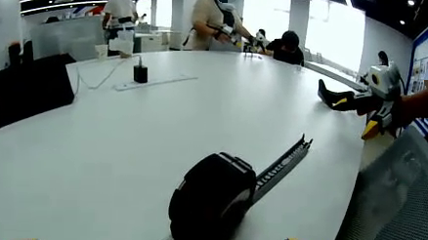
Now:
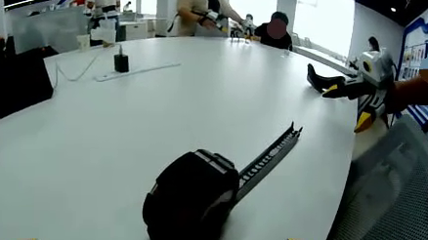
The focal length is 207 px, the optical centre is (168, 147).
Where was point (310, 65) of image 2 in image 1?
[321, 81]
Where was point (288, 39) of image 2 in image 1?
[300, 55]
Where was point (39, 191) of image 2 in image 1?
[62, 189]
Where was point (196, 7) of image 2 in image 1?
[211, 21]
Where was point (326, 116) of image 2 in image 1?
[336, 129]
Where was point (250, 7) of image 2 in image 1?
[263, 22]
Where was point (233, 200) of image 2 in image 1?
[249, 201]
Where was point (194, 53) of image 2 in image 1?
[210, 66]
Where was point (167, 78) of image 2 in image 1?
[184, 90]
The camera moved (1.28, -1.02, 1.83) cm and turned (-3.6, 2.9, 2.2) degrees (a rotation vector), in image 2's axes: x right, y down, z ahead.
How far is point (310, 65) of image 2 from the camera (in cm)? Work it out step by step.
Same point in image 1: (321, 81)
Lens distortion: too large to triangulate
Depth ~ 59.1 cm
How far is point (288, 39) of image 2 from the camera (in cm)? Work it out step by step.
Same point in image 1: (300, 55)
Lens distortion: too large to triangulate
Depth ~ 145.1 cm
